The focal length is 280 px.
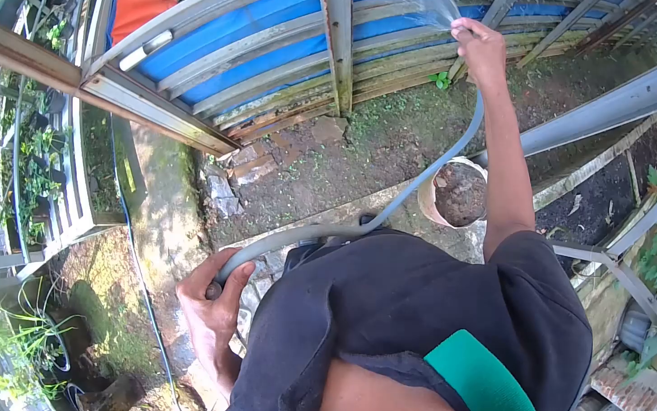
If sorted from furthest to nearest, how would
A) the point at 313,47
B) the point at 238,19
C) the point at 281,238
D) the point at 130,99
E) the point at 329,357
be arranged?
the point at 313,47 → the point at 130,99 → the point at 238,19 → the point at 281,238 → the point at 329,357

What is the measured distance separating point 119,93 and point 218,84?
340 mm

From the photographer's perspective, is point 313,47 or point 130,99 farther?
point 313,47

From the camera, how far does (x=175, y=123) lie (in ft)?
2.864

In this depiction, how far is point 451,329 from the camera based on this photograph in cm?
17.8

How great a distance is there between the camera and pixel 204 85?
78.7cm

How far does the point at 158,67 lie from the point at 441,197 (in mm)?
1111

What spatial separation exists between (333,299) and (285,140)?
4.041 ft

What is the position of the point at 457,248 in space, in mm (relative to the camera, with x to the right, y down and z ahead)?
(652, 220, 1289)

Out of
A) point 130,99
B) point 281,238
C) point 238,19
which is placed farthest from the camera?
point 130,99

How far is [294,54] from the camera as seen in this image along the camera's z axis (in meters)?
0.788

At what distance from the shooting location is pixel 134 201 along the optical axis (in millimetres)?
1373

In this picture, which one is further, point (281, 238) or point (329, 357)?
point (281, 238)

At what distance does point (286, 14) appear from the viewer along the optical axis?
0.586 meters

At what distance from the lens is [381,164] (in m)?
1.373

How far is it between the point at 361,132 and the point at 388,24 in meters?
0.665

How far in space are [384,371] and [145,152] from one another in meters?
1.703

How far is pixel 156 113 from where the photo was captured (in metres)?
0.748

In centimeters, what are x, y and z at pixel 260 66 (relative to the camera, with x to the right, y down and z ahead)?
(-21.7, -44.8, 79.8)

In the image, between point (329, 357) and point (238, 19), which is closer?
point (329, 357)

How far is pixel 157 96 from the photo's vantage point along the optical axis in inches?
26.50

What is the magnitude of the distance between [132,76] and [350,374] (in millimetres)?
797

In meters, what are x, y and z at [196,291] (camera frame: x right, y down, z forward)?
(-0.139, 0.091, 0.258)
